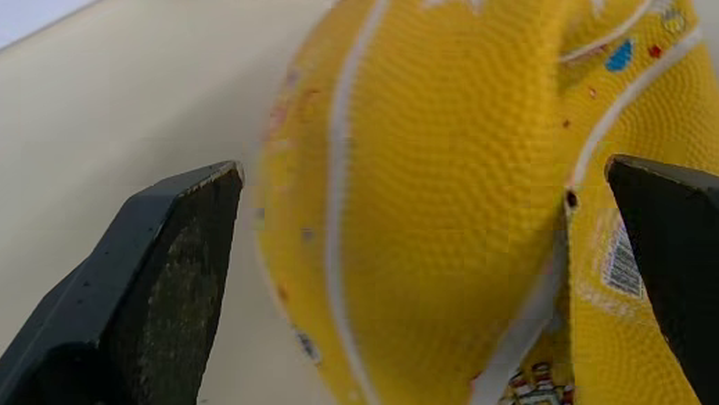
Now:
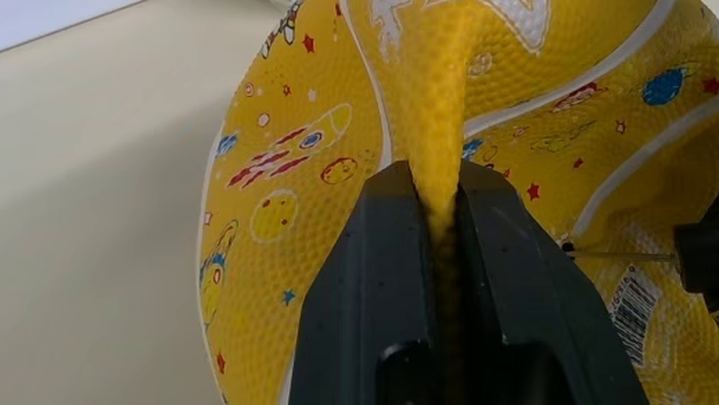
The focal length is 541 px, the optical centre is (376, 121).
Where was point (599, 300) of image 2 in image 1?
on the gripper
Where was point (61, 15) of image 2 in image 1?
[44, 14]
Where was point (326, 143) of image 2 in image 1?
moved
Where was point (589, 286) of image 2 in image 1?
on the gripper
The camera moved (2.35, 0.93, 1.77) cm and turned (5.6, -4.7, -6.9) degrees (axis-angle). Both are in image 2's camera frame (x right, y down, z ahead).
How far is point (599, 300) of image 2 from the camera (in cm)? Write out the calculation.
In image 1: it moves with the camera, so can't triangulate
Depth ≈ 6.3 cm
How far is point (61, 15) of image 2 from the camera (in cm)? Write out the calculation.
In image 1: (44, 14)
Lens distortion: too large to triangulate
Depth ≈ 30.6 cm
